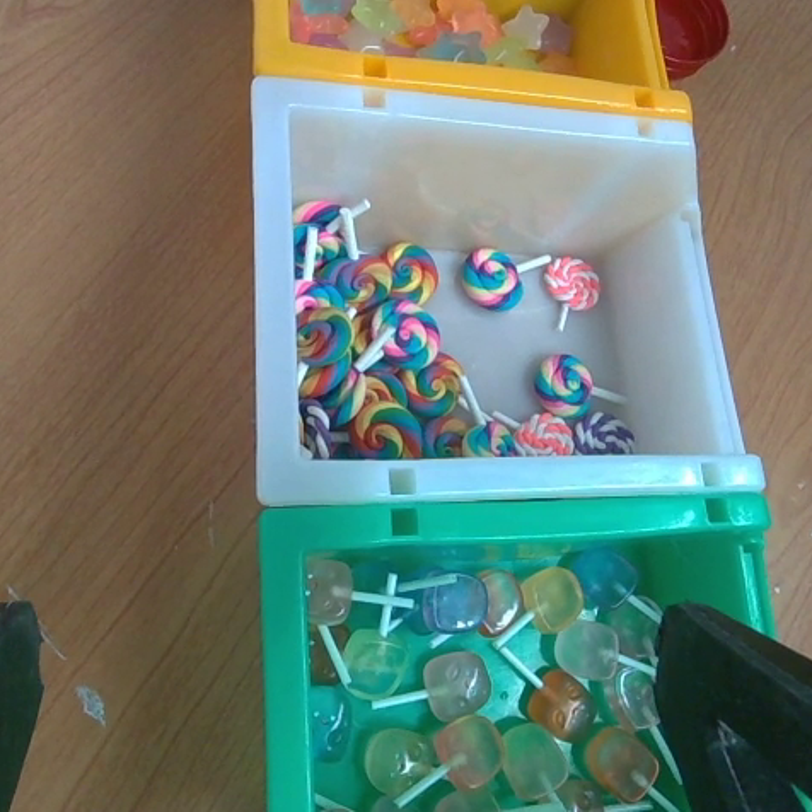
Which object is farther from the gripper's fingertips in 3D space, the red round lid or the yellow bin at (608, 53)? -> red round lid
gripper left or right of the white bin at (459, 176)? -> left
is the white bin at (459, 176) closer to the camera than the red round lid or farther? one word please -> closer
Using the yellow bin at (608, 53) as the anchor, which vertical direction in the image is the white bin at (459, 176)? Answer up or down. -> down
